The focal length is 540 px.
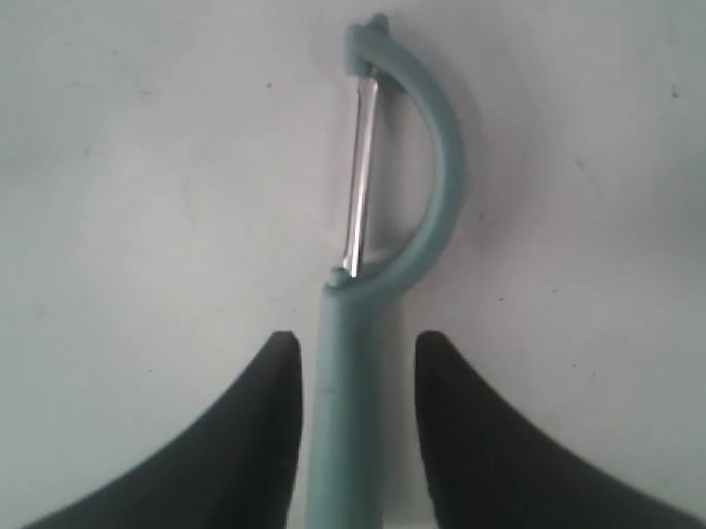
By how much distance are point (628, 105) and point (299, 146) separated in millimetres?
82

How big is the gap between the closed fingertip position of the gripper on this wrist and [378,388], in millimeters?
43

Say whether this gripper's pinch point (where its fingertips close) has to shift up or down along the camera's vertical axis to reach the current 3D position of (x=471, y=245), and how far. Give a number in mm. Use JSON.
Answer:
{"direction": "up", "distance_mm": 32}

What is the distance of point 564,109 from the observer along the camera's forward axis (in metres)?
0.135

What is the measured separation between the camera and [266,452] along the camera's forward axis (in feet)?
0.272

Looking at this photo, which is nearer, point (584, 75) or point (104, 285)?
point (584, 75)

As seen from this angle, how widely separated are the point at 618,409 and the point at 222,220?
125mm

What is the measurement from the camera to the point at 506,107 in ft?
0.446

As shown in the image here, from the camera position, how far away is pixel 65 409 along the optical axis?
183mm

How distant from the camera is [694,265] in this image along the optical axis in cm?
14.2

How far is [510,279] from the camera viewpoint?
0.489 ft

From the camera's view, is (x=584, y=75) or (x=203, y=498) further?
(x=584, y=75)

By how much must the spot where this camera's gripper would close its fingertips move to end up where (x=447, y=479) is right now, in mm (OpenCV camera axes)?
(14, 6, -30)

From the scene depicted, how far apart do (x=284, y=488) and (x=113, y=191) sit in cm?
10.0

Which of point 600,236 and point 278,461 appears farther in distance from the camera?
point 600,236

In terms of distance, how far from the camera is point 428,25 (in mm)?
133

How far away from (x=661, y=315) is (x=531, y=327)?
0.110 ft

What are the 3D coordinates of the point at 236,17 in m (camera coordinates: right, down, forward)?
(-0.029, -0.056, 0.138)

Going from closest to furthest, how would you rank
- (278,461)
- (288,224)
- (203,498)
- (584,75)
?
(203,498) → (278,461) → (584,75) → (288,224)

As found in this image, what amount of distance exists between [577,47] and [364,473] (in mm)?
130

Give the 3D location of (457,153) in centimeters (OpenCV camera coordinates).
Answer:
(2.7, -2.2, 13.7)

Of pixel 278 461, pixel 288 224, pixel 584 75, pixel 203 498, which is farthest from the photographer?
pixel 288 224

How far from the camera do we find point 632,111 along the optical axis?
13.3 cm

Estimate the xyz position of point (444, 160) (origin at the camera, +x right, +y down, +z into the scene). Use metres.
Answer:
(0.024, -0.020, 0.138)

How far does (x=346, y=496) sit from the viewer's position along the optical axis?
164 mm

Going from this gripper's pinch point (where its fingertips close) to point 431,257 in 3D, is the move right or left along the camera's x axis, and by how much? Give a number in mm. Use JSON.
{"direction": "right", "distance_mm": 20}

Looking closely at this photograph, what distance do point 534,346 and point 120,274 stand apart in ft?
0.404
